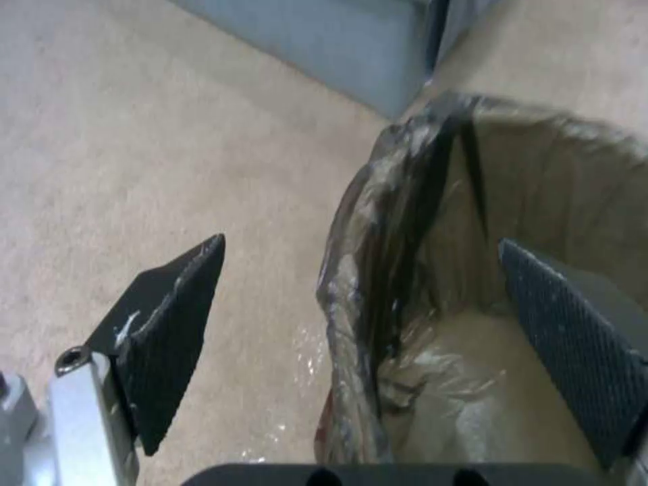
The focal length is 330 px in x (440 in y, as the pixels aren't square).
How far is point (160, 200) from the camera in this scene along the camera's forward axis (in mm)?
513

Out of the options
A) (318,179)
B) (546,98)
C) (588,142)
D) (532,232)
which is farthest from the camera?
(546,98)

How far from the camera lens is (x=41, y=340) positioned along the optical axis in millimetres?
406

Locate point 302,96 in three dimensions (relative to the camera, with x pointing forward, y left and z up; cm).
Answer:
(63.3, 4.1, 21.7)

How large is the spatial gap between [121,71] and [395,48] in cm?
54.8

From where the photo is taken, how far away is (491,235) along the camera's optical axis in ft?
0.90

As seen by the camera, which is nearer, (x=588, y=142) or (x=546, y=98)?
(x=588, y=142)

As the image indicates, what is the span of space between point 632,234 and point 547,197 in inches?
2.03

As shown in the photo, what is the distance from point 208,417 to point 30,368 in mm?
225

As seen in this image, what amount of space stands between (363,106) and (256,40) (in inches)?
10.50

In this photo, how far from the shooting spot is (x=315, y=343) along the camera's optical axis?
406mm

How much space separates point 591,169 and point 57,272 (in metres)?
0.59

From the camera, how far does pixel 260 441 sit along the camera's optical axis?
1.159 feet

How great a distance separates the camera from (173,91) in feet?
2.10

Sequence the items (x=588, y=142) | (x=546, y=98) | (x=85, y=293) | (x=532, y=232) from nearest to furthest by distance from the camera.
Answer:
(x=588, y=142) → (x=532, y=232) → (x=85, y=293) → (x=546, y=98)

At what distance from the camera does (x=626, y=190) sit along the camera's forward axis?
0.696 feet

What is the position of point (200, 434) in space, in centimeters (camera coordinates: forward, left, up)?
(35.7, 13.3, -14.9)

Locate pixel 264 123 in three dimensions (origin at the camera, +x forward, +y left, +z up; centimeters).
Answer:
(59.7, 10.7, 16.9)

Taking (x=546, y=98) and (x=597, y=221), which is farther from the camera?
(x=546, y=98)

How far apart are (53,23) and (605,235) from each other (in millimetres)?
1039

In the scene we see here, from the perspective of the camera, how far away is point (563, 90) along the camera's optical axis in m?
0.63

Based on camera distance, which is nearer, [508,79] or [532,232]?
[532,232]

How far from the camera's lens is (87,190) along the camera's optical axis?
522mm
